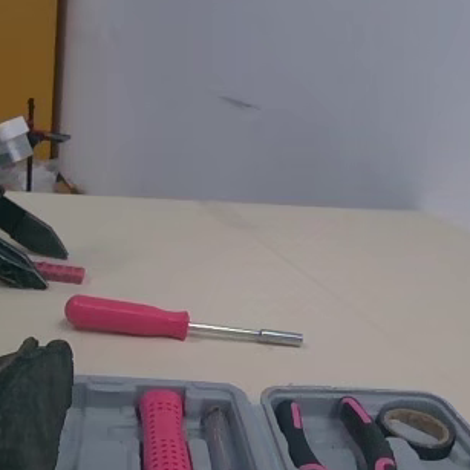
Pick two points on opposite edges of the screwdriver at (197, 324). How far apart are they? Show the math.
True size ≈ 17.4 cm
Endpoints: (64, 311), (301, 334)
Size in pixels = √((301 - 64)² + (334 - 311)²) = 238 px
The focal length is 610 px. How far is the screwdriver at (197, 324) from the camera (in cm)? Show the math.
Depth = focal length · true size / size in pixels = 610 · 17.4 / 238 = 44.6 cm
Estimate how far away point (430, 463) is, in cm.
32.9
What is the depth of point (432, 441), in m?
0.34
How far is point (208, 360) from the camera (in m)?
0.42
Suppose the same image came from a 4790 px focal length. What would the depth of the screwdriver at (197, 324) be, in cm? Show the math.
Depth = focal length · true size / size in pixels = 4790 · 17.4 / 238 = 350.2 cm
